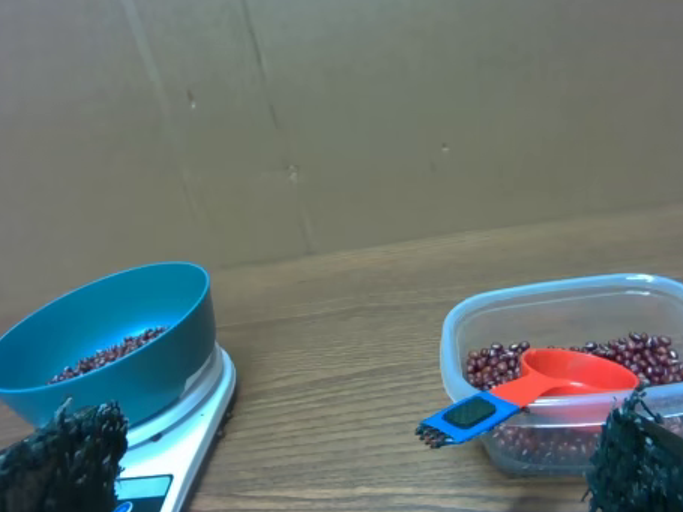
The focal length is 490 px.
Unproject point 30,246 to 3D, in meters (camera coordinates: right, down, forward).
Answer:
(-0.456, -0.013, 0.736)

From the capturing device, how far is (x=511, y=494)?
0.913 feet

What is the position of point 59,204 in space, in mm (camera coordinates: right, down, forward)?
(-393, -71, 696)

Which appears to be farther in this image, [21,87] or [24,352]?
[21,87]

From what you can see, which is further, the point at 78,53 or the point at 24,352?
the point at 78,53

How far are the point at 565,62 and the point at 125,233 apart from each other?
1.975ft

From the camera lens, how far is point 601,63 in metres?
0.503

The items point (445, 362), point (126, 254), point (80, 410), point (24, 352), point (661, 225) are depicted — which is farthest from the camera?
point (126, 254)

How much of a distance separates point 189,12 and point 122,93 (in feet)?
0.445

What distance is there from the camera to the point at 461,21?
510 millimetres

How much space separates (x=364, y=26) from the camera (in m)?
0.529

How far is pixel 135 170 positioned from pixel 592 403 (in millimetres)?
604

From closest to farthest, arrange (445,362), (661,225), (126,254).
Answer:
(445,362) → (661,225) → (126,254)

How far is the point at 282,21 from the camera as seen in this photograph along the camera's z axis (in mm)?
541

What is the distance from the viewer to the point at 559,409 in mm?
235

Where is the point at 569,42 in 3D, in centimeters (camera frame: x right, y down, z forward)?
(24.2, -22.6, 50.0)

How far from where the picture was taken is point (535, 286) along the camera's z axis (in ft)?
1.089

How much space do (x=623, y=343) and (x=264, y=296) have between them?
386 mm

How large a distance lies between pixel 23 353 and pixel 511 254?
47.0 centimetres

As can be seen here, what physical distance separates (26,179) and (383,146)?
49.5 centimetres

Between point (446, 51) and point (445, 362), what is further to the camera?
point (446, 51)

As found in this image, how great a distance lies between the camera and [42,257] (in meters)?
0.741

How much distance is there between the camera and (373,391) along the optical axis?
38.8cm
